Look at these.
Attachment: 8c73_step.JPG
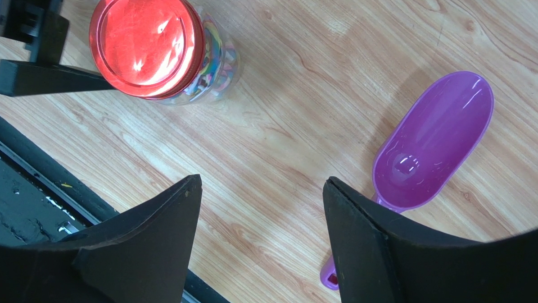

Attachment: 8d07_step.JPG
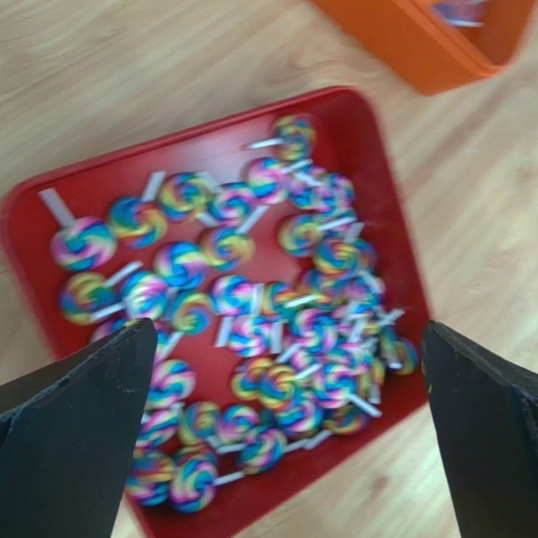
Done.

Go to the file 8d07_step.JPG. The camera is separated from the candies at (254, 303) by 27.9 centimetres.
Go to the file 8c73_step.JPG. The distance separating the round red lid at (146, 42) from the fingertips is 9.2 centimetres.
